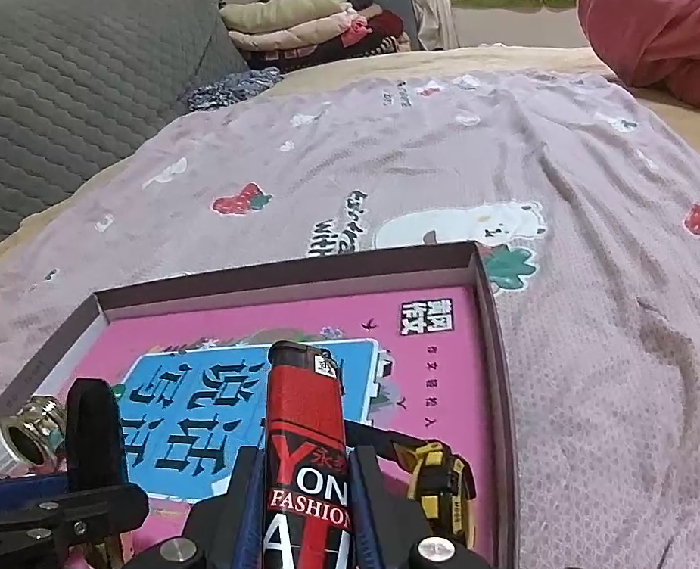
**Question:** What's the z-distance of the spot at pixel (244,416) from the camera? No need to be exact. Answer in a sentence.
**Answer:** From where the picture was taken, the spot at pixel (244,416) is about 9 inches away.

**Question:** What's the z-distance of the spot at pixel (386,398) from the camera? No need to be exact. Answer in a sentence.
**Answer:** From where the picture was taken, the spot at pixel (386,398) is about 9 inches away.

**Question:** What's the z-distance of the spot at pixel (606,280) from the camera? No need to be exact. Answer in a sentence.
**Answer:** From where the picture was taken, the spot at pixel (606,280) is about 11 inches away.

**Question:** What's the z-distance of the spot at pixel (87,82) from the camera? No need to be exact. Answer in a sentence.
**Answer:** From where the picture was taken, the spot at pixel (87,82) is about 37 inches away.

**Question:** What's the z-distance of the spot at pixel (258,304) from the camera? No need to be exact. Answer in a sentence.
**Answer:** From where the picture was taken, the spot at pixel (258,304) is about 13 inches away.

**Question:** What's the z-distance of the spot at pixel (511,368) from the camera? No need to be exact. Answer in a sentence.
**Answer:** From where the picture was taken, the spot at pixel (511,368) is about 9 inches away.

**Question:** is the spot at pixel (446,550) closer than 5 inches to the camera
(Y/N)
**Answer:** Y

